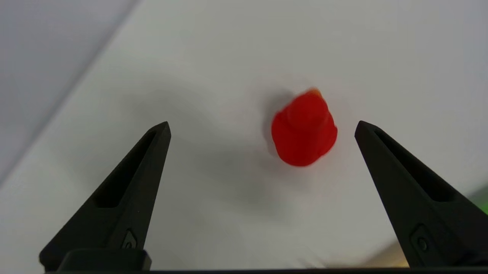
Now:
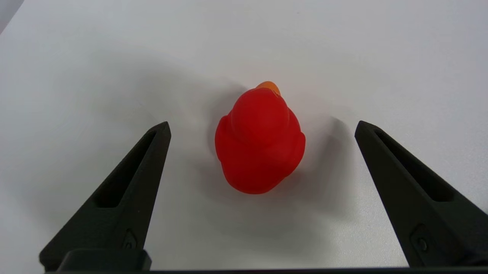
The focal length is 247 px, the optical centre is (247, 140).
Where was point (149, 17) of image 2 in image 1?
[220, 40]
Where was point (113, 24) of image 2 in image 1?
[193, 44]
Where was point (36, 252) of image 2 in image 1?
hidden
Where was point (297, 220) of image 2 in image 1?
[328, 194]
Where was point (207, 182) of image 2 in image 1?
[261, 163]
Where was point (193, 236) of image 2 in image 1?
[250, 202]
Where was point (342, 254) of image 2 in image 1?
[361, 220]
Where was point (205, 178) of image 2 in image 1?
[260, 160]
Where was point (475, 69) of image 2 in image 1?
[468, 90]
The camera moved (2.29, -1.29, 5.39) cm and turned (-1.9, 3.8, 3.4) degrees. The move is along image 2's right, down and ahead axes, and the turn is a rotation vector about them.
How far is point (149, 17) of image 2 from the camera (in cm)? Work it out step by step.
Same point in image 1: (220, 40)
Lens distortion: small
Corrected for the turn = (220, 40) rotated by (1.9, -3.8, -3.4) degrees = (196, 32)
Parallax in x = 196 - 149 = 47 px
Pixels from centre = 196 - 247 = -51 px
Depth = (focal length * move right - pixels from centre * move ahead) / parallax = (247 * 2.29 - (-51) * 5.39) / 47 = (565.63 - (-274.89)) / 47 = 840.52 / 47 = 17.9 cm
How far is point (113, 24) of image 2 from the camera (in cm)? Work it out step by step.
Same point in image 1: (193, 44)
Lens distortion: small
Corrected for the turn = (193, 44) rotated by (1.9, -3.8, -3.4) degrees = (169, 37)
Parallax in x = 169 - 113 = 56 px
Pixels from centre = 169 - 247 = -78 px
Depth = (focal length * move right - pixels from centre * move ahead) / parallax = (247 * 2.29 - (-78) * 5.39) / 56 = (565.63 - (-420.42)) / 56 = 986.05 / 56 = 17.6 cm
